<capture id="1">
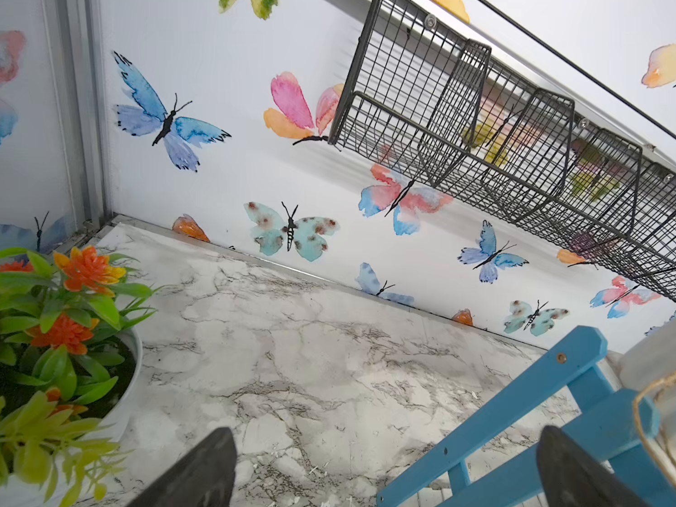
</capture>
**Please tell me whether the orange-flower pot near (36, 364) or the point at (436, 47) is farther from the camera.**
The point at (436, 47).

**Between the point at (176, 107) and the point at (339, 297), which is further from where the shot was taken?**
The point at (339, 297).

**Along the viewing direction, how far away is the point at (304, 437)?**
13.8 inches.

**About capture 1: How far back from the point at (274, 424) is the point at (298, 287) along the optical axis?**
6.5 inches.

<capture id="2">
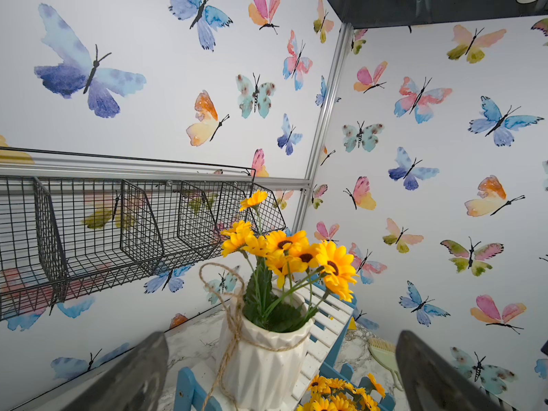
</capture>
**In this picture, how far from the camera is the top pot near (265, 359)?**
8.0 inches.

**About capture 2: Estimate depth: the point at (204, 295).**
27.6 inches.

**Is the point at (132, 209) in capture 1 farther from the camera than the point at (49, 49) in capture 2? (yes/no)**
Yes.

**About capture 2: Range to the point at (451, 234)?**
28.0 inches.

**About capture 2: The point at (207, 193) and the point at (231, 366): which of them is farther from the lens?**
The point at (207, 193).

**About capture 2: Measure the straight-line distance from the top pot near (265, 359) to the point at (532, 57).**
36.5 inches.

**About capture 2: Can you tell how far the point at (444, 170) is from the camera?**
28.1 inches.

